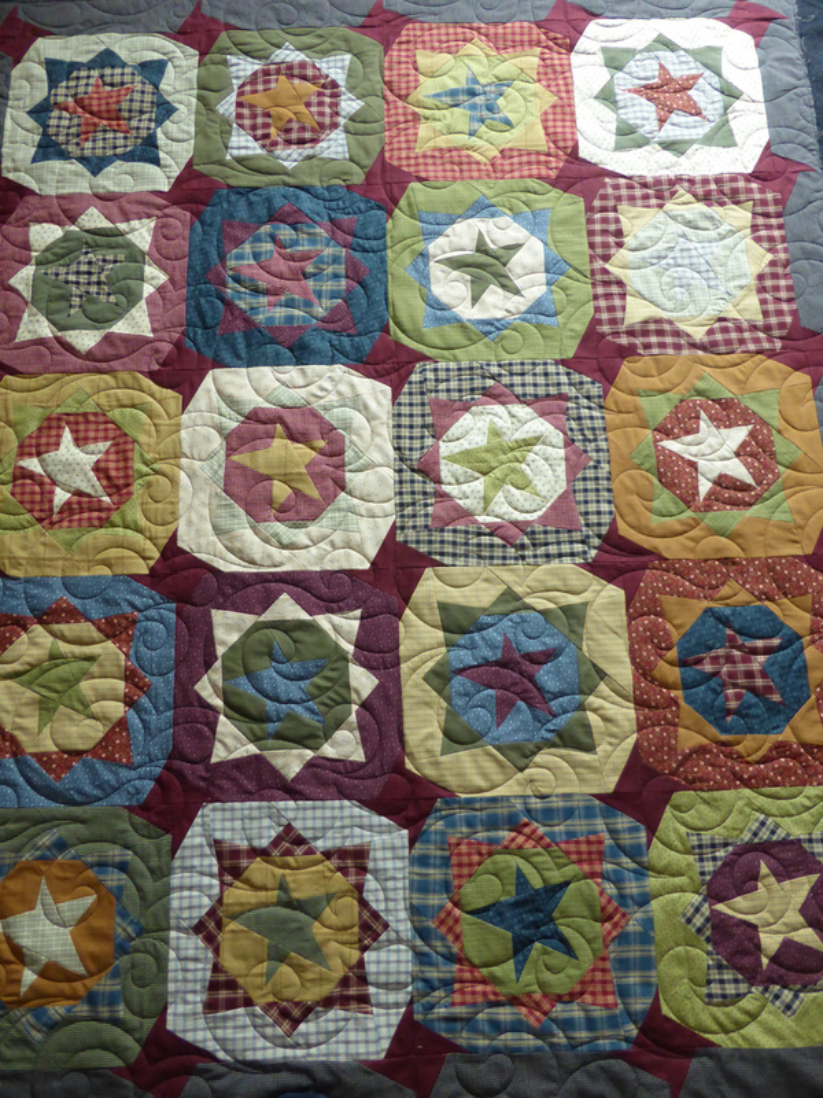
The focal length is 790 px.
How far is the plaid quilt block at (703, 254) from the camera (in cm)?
139.4
